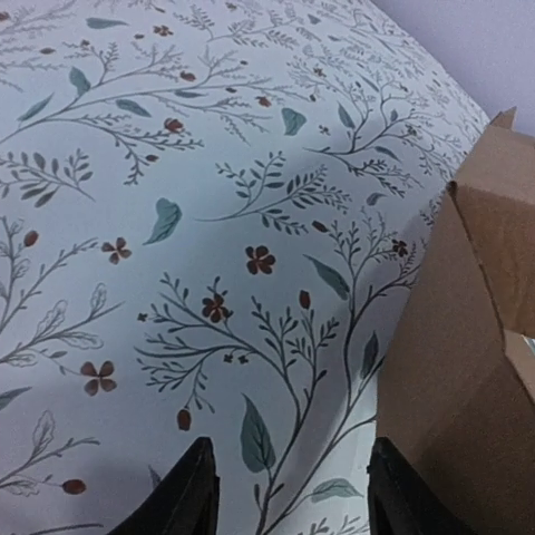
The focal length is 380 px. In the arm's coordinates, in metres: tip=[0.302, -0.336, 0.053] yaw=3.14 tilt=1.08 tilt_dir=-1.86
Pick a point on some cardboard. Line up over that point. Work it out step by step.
Cardboard: pixel (519, 259)
Spot straight below the gripper: (230, 463)
Gap right in the picture: about 0.055 m
Gap up in the picture: about 0.052 m
Picture right, in the arm's axes = (cos(yaw), sin(yaw)) = (cos(3.14), sin(3.14)) = (-1.000, 0.002)
Picture up, in the arm's axes = (-sin(yaw), cos(yaw)) = (-0.002, -1.000)
Move = gap right * picture right + gap up * picture up = 0.055 * (-1.000, 0.002) + 0.052 * (-0.002, -1.000) = (-0.055, -0.052) m
New position = tip + move = (0.302, -0.336) + (-0.055, -0.052) = (0.247, -0.388) m
Length of the move = sqrt((-0.055)^2 + (-0.052)^2) = 0.076 m
Lined up before moving (within 0.02 m)? 0.076 >= 0.02, so no
